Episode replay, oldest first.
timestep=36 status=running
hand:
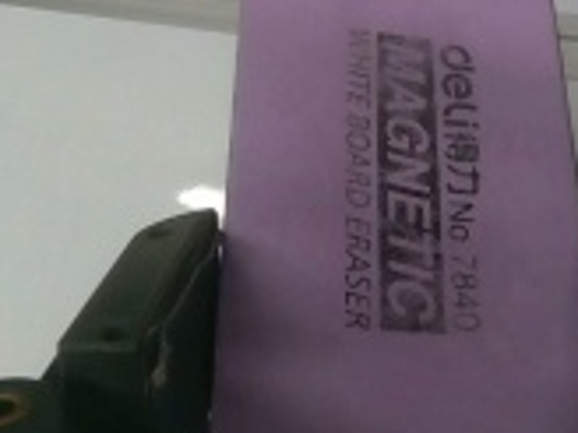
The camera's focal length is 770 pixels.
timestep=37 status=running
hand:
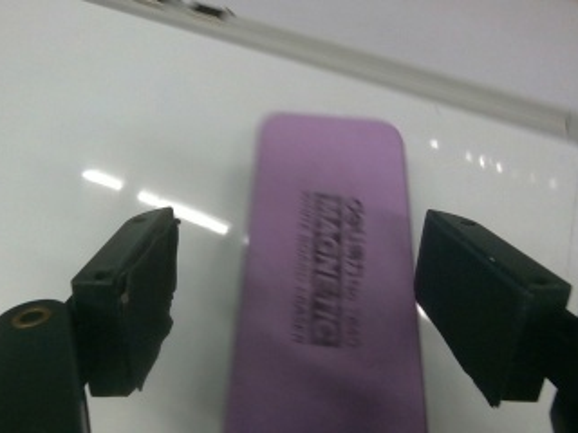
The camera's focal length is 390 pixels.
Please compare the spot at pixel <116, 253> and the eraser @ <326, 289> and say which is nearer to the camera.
The spot at pixel <116, 253>

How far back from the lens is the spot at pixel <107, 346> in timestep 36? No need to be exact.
~3 inches

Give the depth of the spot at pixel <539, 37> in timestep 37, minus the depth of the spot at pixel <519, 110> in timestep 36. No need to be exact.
5 inches

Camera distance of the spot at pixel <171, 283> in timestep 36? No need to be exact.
~3 inches

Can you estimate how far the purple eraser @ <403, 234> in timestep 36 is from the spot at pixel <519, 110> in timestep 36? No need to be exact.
~1 inch

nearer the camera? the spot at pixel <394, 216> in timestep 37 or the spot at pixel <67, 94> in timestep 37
The spot at pixel <394, 216> in timestep 37

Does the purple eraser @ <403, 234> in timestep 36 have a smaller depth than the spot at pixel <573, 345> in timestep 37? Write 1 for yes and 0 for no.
0

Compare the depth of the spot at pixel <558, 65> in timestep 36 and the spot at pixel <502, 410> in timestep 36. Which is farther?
The spot at pixel <558, 65> in timestep 36

